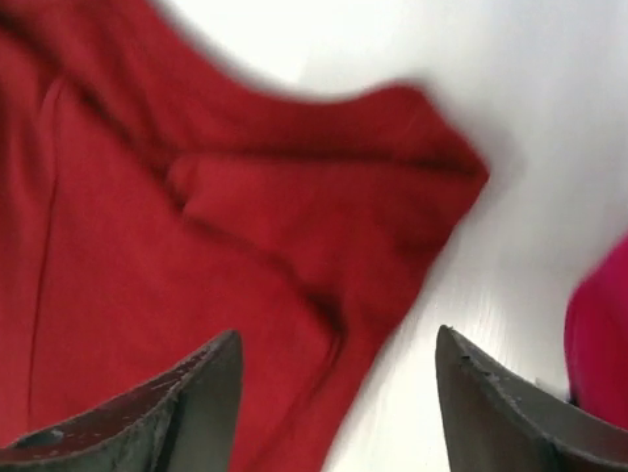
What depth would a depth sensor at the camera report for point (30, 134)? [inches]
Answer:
11.2 inches
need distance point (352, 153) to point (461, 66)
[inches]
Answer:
1.9 inches
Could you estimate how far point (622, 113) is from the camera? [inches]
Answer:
6.0 inches
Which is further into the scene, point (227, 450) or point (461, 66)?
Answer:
point (461, 66)
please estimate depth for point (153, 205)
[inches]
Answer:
9.7 inches
